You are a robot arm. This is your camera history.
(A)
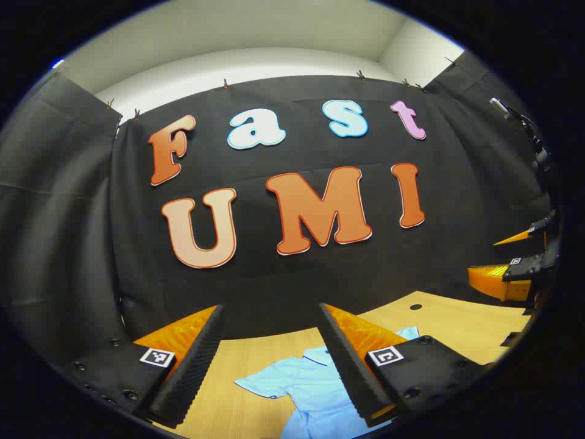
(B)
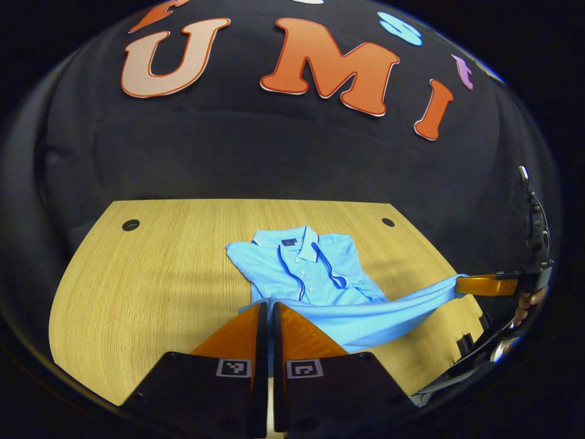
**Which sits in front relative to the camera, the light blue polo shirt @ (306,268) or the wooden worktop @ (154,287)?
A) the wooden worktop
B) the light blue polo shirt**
A) the wooden worktop

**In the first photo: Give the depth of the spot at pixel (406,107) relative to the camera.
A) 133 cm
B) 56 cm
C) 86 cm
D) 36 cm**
C) 86 cm

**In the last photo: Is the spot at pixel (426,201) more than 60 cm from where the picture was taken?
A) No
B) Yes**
B) Yes

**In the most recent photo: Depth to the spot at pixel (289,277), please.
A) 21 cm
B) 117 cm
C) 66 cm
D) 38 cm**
D) 38 cm

